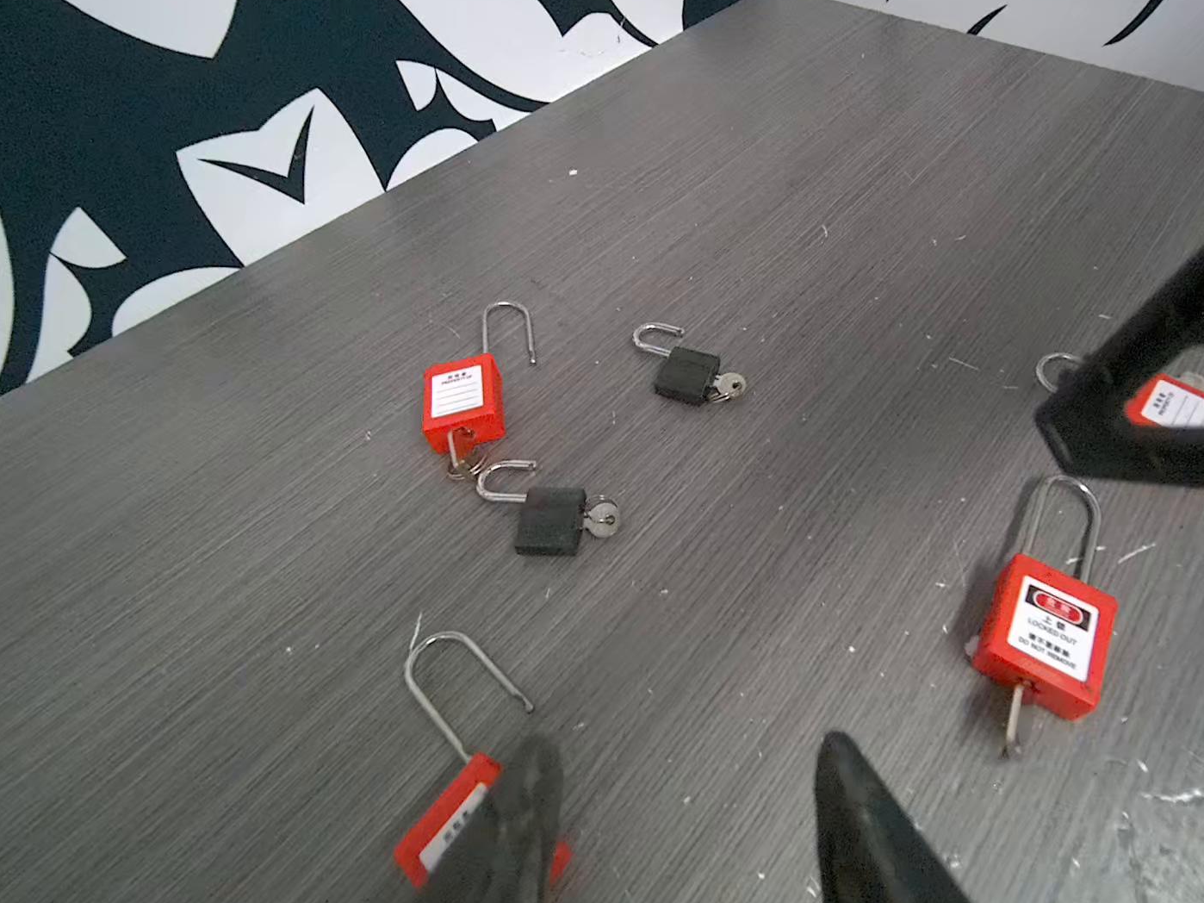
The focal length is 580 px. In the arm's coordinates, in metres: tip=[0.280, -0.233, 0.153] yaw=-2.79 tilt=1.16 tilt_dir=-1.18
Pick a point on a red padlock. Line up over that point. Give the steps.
Red padlock: at (410, 856)
Where the gripper would land: (712, 868)
Gap right in the image ~ -0.102 m
Gap up in the image ~ 0.003 m
Image right, in the arm's axes = (cos(yaw), sin(yaw)) = (cos(-2.79), sin(-2.79)) = (-0.939, -0.344)
Image up, in the arm's axes = (-sin(yaw), cos(yaw)) = (0.344, -0.939)
Move = gap right * image right + gap up * image up = -0.102 * (-0.939, -0.344) + 0.003 * (0.344, -0.939) = (0.097, 0.032) m
Target = tip + move = (0.280, -0.233) + (0.097, 0.032) = (0.377, -0.201) m
Distance to move = sqrt(0.097**2 + 0.032**2) = 0.102 m
Lined up before moving (within 0.02 m)? 0.102 >= 0.02, so no
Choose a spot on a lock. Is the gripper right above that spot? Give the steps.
Lock: at (1041, 647)
Where the gripper would land: (712, 868)
Gap right in the image ~ 0.128 m
Gap up in the image ~ 0.061 m
Image right, in the arm's axes = (cos(yaw), sin(yaw)) = (cos(-2.79), sin(-2.79)) = (-0.939, -0.344)
Image up, in the arm's axes = (-sin(yaw), cos(yaw)) = (0.344, -0.939)
Move = gap right * image right + gap up * image up = 0.128 * (-0.939, -0.344) + 0.061 * (0.344, -0.939) = (-0.099, -0.101) m
Target = tip + move = (0.280, -0.233) + (-0.099, -0.101) = (0.181, -0.334) m
Distance to move = sqrt((-0.099)**2 + (-0.101)**2) = 0.141 m
Lined up (within 0.02 m)? 0.141 >= 0.02, so no
